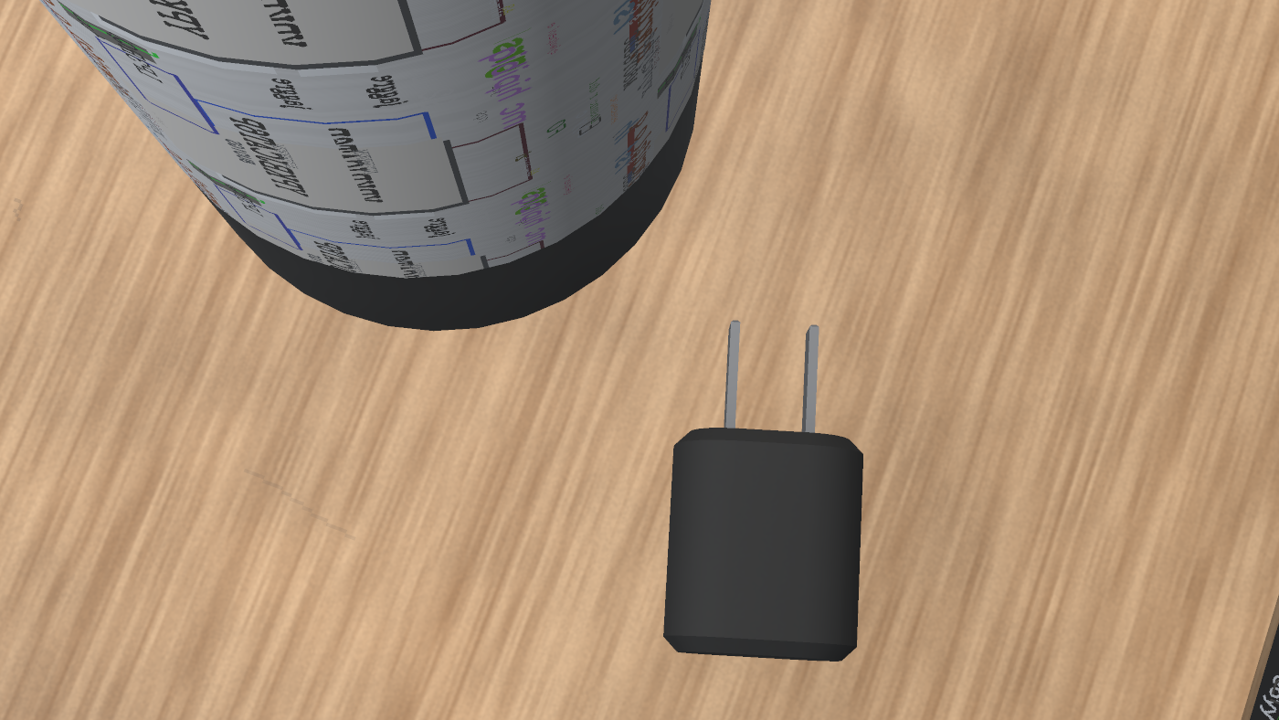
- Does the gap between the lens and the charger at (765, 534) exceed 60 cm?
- No
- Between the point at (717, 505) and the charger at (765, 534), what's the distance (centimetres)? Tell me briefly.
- About 0.9 cm, straight-line.
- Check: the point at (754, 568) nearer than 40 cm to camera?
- Yes
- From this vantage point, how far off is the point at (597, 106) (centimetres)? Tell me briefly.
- I'd say 21.6 cm.
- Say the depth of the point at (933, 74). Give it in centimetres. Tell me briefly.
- Close to 31.2 cm.
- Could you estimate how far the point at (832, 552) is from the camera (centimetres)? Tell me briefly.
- Its depth is about 27.5 cm.
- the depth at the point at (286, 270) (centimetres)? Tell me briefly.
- It's 28.6 cm away.
